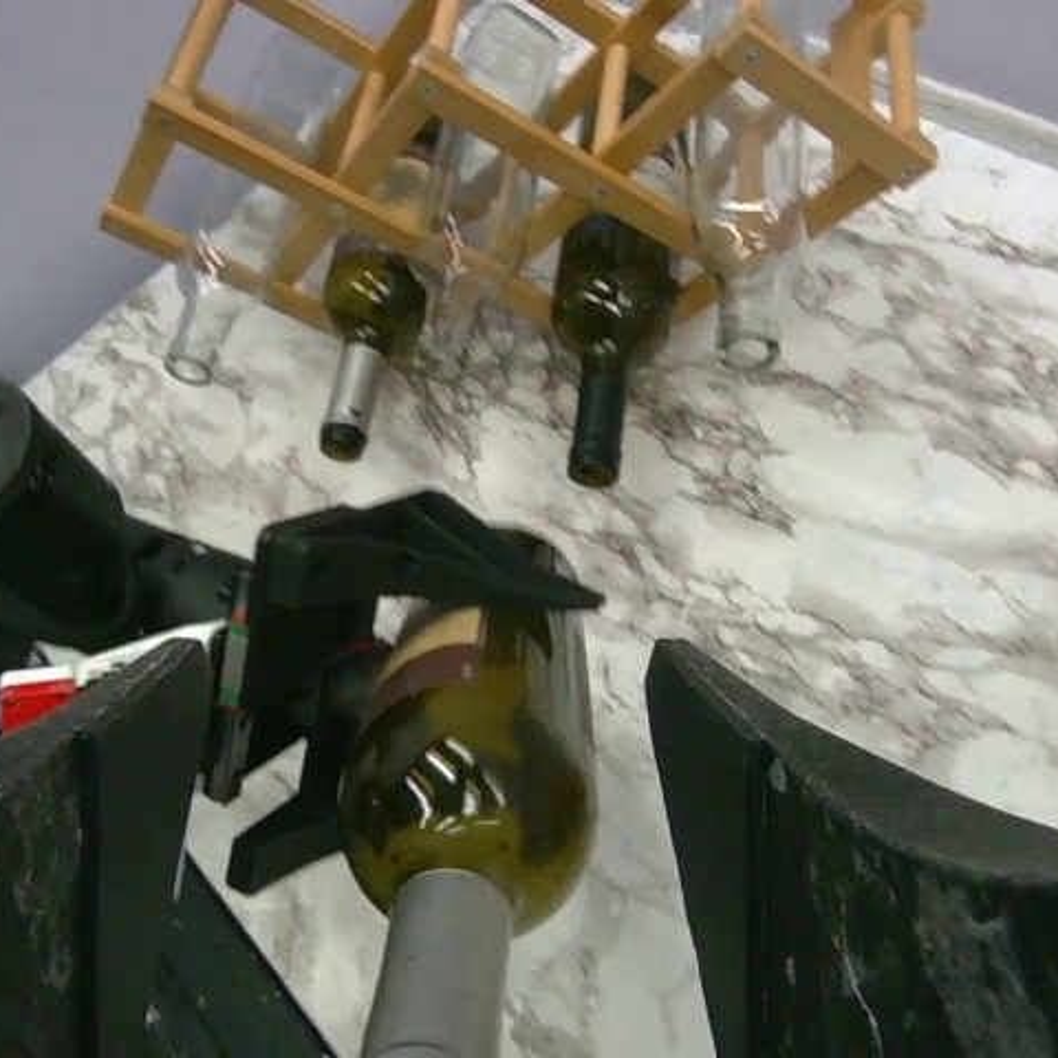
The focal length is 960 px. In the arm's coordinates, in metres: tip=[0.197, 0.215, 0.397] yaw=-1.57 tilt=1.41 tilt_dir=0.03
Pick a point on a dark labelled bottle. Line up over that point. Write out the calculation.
Dark labelled bottle: pixel (613, 287)
Going straight down, the gripper lands at: (638, 957)
Gap right in the picture ≈ 0.029 m (measured in the arm's xy plane; from this camera angle, the point appears left of the landing spot)
Gap up in the picture ≈ 0.338 m
Picture right, in the arm's axes = (cos(yaw), sin(yaw)) = (cos(-1.57), sin(-1.57)) = (0.001, -1.000)
Picture up, in the arm's axes = (-sin(yaw), cos(yaw)) = (1.000, 0.001)
Move = gap right * picture right + gap up * picture up = 0.029 * (0.001, -1.000) + 0.338 * (1.000, 0.001) = (0.338, -0.029) m
Goal = tip + move = (0.197, 0.215) + (0.338, -0.029) = (0.535, 0.186) m
Distance to move = sqrt(0.338^2 + (-0.029)^2) = 0.339 m
Lined up before moving (within 0.02 m)? 0.339 >= 0.02, so no
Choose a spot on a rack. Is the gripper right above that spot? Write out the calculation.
Rack: pixel (411, 89)
Going straight down, the gripper lands at: (638, 957)
Gap right in the picture ≈ -0.055 m
Gap up in the picture ≈ 0.371 m
Picture right, in the arm's axes = (cos(yaw), sin(yaw)) = (cos(-1.57), sin(-1.57)) = (0.001, -1.000)
Picture up, in the arm's axes = (-sin(yaw), cos(yaw)) = (1.000, 0.001)
Move = gap right * picture right + gap up * picture up = -0.055 * (0.001, -1.000) + 0.371 * (1.000, 0.001) = (0.371, 0.055) m
Goal = tip + move = (0.197, 0.215) + (0.371, 0.055) = (0.568, 0.270) m
Distance to move = sqrt(0.371^2 + 0.055^2) = 0.375 m
Lined up (within 0.02 m)? 0.375 >= 0.02, so no
